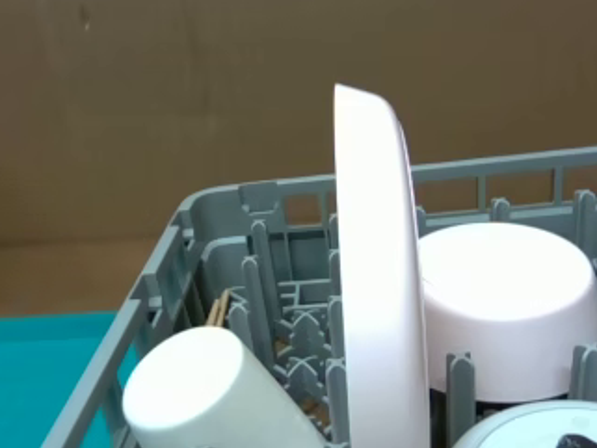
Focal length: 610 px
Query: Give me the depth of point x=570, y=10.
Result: The depth is 21 in.
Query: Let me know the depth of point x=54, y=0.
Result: It's about 22 in away.
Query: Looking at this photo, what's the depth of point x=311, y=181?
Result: Around 18 in.
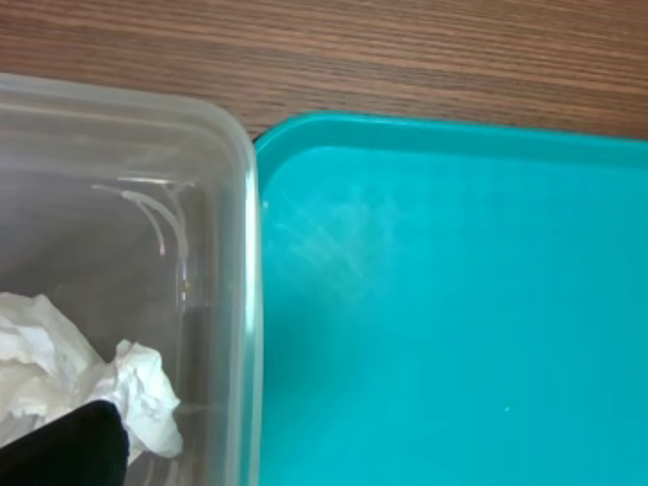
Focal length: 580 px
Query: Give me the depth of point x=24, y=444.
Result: The depth is 3 in.
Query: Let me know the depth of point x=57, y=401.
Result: It's about 9 in away.
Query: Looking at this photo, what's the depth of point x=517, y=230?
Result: Around 12 in.
